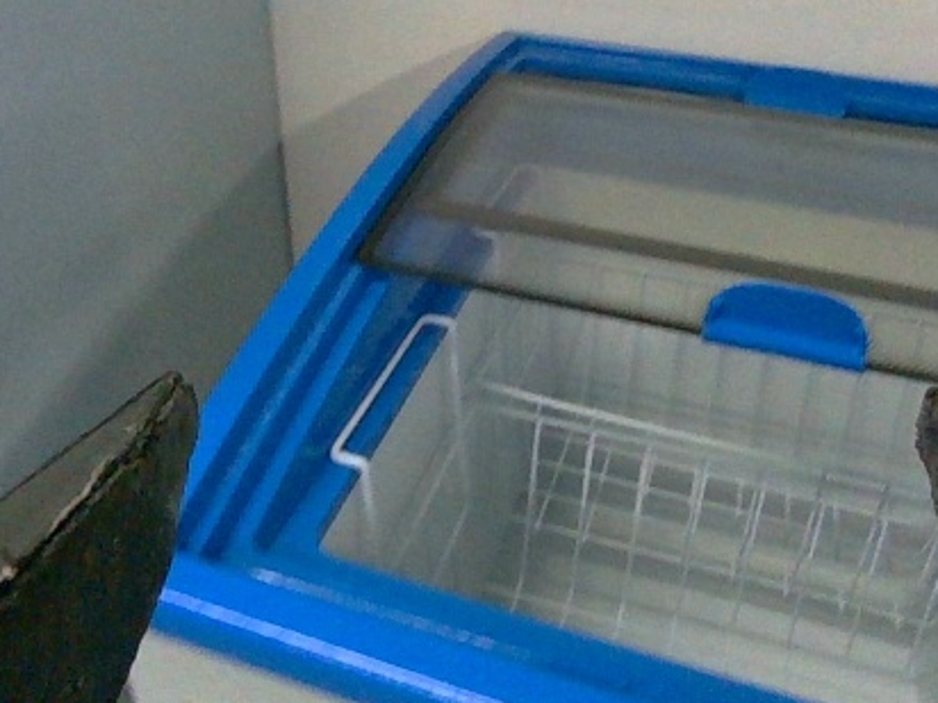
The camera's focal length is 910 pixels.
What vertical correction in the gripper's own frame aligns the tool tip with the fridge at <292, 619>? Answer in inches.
down by 9.9
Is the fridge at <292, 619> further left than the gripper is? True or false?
true
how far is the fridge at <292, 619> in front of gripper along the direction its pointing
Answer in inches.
6.2
